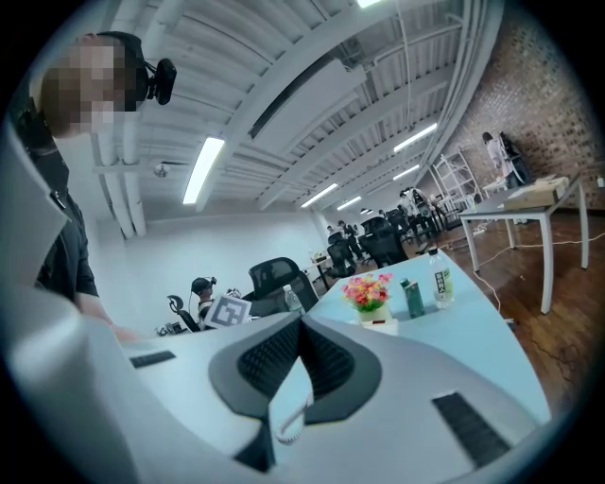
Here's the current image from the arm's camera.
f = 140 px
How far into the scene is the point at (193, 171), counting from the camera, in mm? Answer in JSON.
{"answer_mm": 1277}
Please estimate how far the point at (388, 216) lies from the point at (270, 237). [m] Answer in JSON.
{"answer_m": 3.506}
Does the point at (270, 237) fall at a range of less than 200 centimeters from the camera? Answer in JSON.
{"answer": false}
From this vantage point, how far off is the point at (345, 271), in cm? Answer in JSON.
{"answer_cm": 251.7}
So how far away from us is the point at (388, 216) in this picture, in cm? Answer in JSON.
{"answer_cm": 389.6}
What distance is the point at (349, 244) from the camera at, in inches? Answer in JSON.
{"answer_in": 109.3}
